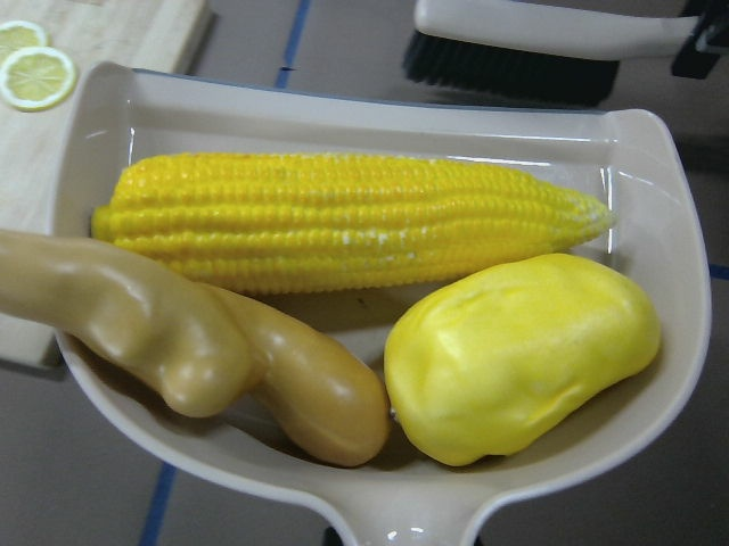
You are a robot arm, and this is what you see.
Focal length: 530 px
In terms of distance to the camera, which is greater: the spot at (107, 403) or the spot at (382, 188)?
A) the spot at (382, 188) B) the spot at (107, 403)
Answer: A
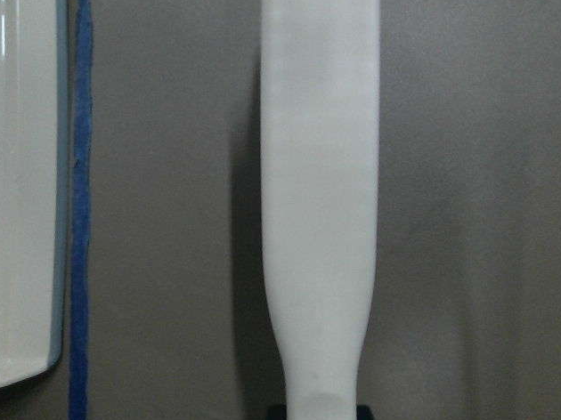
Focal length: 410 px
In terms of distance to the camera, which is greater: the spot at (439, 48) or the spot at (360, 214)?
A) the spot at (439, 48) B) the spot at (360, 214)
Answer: A
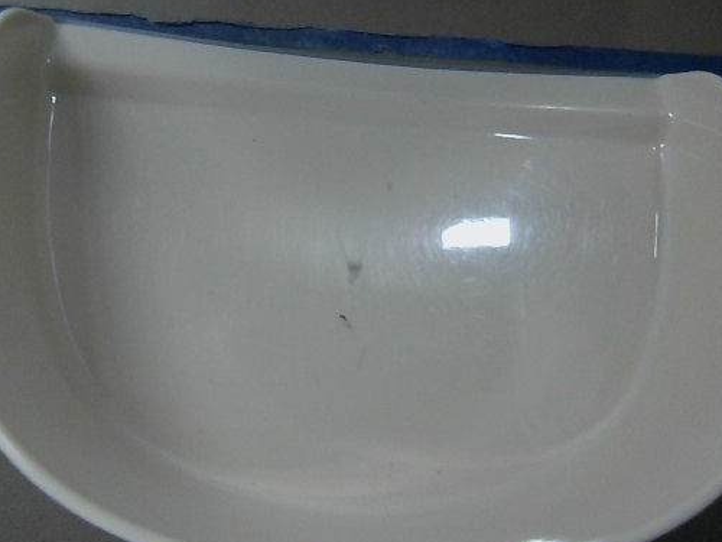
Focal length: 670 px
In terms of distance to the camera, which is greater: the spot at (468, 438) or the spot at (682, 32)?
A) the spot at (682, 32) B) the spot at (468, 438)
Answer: A
